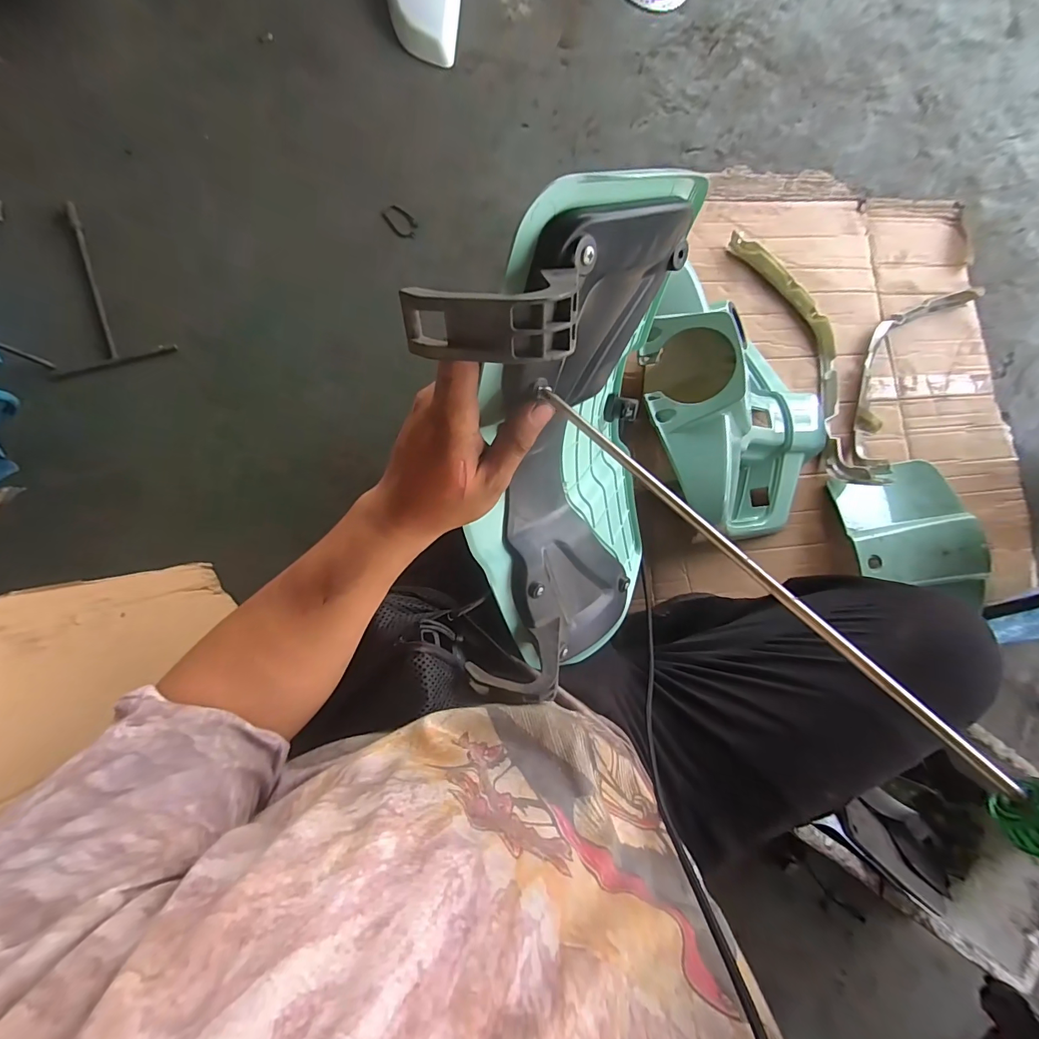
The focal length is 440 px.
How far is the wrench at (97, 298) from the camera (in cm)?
75.4
